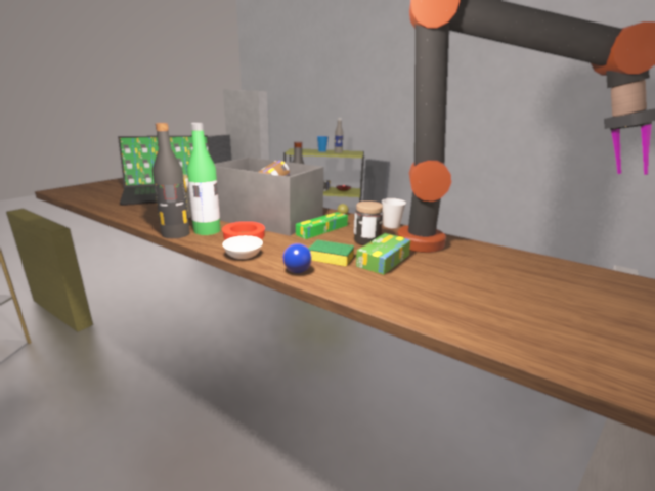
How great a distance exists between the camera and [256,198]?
1.088 metres

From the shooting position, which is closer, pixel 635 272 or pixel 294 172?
pixel 294 172

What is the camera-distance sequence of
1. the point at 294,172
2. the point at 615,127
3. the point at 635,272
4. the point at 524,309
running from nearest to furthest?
the point at 524,309, the point at 615,127, the point at 294,172, the point at 635,272

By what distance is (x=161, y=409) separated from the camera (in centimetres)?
151.0

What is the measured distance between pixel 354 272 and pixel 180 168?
0.539 metres

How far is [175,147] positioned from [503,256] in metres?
1.334

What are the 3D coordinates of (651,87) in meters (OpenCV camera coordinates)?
(1.865, -0.910, 2.147)

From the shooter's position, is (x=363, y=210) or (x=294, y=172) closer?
(x=363, y=210)

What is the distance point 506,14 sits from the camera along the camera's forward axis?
800mm

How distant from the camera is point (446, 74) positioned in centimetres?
86.5

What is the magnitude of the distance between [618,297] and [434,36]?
0.690m

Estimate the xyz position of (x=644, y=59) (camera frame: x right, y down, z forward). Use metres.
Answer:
(0.676, -0.396, 0.796)

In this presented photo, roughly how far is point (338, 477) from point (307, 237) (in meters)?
0.841

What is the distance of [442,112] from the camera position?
887mm

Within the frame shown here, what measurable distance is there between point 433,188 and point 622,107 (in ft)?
1.476

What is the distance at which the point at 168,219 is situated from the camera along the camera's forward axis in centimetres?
100.5

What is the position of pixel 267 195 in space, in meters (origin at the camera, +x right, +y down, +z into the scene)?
(-0.171, -0.142, 1.065)

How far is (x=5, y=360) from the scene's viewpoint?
174.8 cm

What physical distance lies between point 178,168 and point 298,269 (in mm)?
442

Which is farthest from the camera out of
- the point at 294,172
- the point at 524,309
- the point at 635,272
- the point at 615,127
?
the point at 635,272

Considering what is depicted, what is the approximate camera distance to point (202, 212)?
3.395 feet

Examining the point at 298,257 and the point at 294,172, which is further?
the point at 294,172

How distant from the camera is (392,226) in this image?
1.164m
